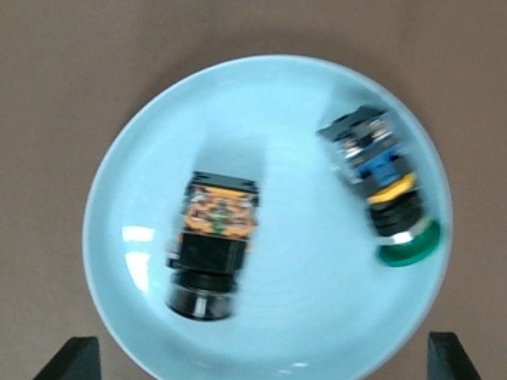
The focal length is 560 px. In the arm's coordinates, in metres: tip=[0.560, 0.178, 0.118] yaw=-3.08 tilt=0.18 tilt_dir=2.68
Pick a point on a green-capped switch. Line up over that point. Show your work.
Green-capped switch: at (386, 189)
Where the gripper would land: (246, 228)
Gap right in the image ~ 0.066 m
Gap up in the image ~ 0.018 m
Image right, in the arm's axes = (cos(yaw), sin(yaw)) = (cos(-3.08), sin(-3.08)) = (-0.998, -0.062)
Image up, in the arm's axes = (-sin(yaw), cos(yaw)) = (0.062, -0.998)
Move = gap right * image right + gap up * image up = 0.066 * (-0.998, -0.062) + 0.018 * (0.062, -0.998) = (-0.065, -0.022) m
New position = tip + move = (0.560, 0.178) + (-0.065, -0.022) = (0.495, 0.156) m
Distance to move = sqrt((-0.065)**2 + (-0.022)**2) = 0.069 m
Lined up to begin with (within 0.02 m)? 0.069 >= 0.02, so no
